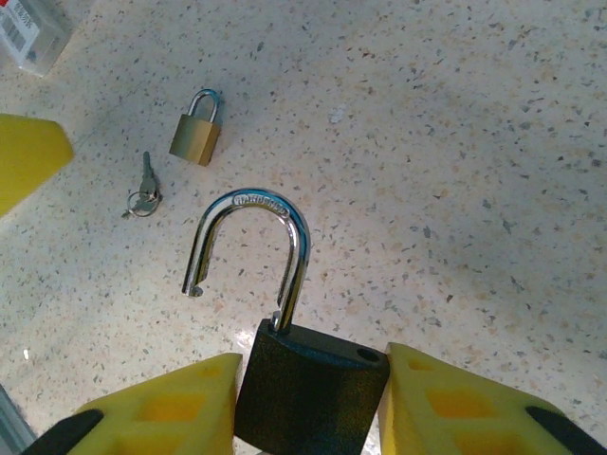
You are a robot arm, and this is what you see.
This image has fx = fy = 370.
(1) The padlock located at (x=194, y=137) closer than 3 inches to the fingertips?
Solution: no
(2) The silver shackle located at (x=243, y=198), left of the hand or right of it?
Solution: Left for the silver shackle located at (x=243, y=198).
(3) Does pointing the jaws straight at the silver shackle located at (x=243, y=198) require an upward or a downward shift in the gripper camera image?
Solution: Nudge it up.
(4) Report the depth value at the silver shackle located at (x=243, y=198). Report lengths in inches. Round it.
Solution: I'd say 3 inches.
